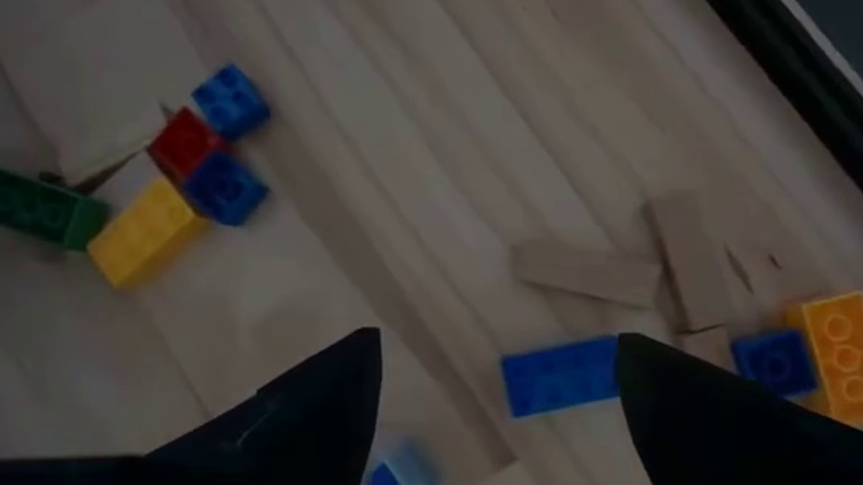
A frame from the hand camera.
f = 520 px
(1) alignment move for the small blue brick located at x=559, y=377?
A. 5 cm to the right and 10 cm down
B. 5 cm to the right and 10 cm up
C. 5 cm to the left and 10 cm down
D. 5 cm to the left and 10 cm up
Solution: A
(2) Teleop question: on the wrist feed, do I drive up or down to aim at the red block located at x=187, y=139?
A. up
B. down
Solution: A
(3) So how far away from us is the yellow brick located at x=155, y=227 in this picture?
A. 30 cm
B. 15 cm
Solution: A
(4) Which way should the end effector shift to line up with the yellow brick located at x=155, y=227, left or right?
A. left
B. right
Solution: A
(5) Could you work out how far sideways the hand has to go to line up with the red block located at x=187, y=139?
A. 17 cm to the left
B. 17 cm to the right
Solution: A
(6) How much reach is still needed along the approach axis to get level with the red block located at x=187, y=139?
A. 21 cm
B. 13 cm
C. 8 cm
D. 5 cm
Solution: A
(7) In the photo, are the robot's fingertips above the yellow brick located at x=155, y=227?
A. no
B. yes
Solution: A
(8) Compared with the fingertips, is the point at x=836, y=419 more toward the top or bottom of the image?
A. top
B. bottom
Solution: B
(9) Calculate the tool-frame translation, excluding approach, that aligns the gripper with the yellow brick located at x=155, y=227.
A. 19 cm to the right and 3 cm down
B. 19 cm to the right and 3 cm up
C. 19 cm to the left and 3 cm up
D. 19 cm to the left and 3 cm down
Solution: D
